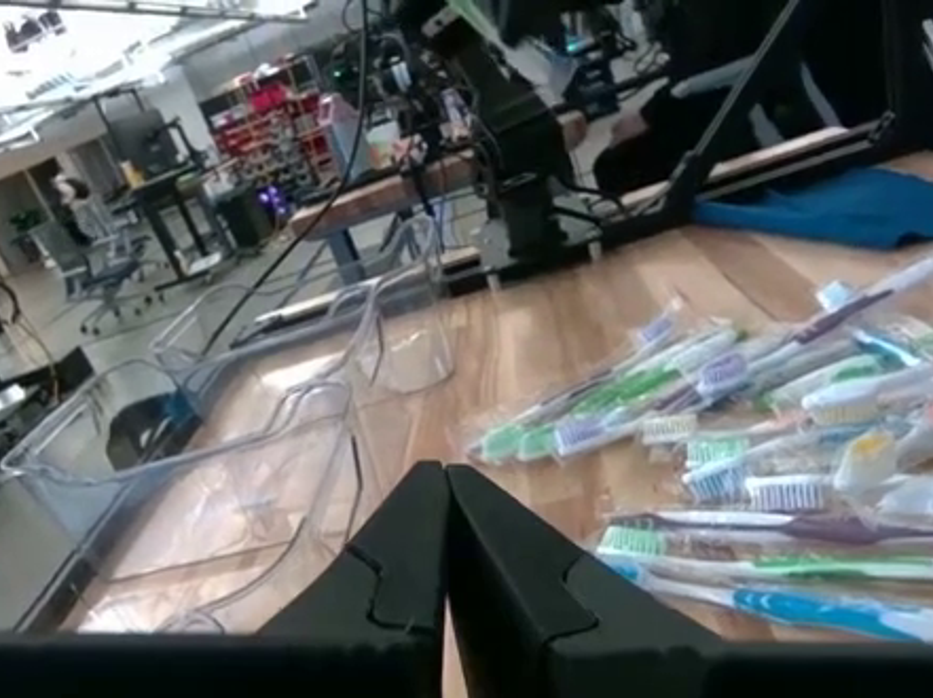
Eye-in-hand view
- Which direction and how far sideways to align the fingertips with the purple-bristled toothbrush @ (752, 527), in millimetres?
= 153 right
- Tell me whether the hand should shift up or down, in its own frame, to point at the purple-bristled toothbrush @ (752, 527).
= down
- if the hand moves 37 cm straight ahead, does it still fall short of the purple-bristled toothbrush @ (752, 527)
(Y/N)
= N
